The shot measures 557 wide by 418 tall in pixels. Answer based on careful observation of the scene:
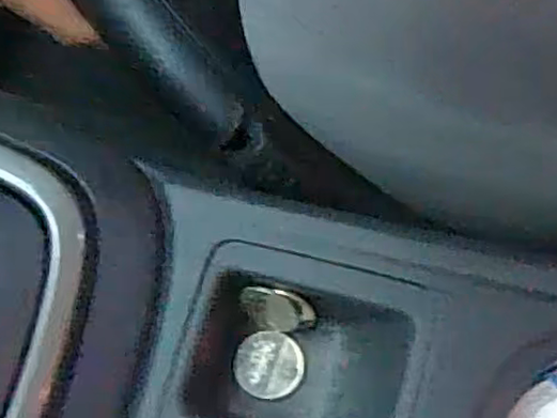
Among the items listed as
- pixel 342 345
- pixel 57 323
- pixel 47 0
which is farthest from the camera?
pixel 47 0

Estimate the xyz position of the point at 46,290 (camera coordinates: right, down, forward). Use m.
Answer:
(-0.076, 0.027, 0.229)

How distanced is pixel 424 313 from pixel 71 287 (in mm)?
118

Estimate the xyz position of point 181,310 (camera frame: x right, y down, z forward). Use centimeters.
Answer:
(-3.4, 3.6, 24.4)

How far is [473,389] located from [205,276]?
9.9 cm

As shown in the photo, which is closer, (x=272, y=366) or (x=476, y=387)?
(x=476, y=387)

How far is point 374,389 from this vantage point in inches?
9.72

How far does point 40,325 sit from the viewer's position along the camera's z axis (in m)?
0.226

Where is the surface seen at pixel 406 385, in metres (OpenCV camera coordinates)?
(0.042, 0.058, 0.225)

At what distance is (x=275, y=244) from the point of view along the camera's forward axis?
9.80 inches

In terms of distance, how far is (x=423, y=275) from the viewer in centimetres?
23.3

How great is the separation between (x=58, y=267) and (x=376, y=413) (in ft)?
0.395

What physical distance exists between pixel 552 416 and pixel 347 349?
7.4cm

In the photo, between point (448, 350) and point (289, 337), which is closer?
point (448, 350)

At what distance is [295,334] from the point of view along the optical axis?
260mm

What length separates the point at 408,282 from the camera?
235mm

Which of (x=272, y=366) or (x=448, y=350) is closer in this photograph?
(x=448, y=350)

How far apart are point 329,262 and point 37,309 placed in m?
0.098

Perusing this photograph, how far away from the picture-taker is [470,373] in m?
0.229

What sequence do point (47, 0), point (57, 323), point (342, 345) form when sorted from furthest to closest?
point (47, 0) > point (342, 345) > point (57, 323)

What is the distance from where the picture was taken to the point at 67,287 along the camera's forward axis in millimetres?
230

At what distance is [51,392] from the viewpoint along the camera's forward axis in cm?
22.2

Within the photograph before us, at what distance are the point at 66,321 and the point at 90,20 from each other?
5.77 inches
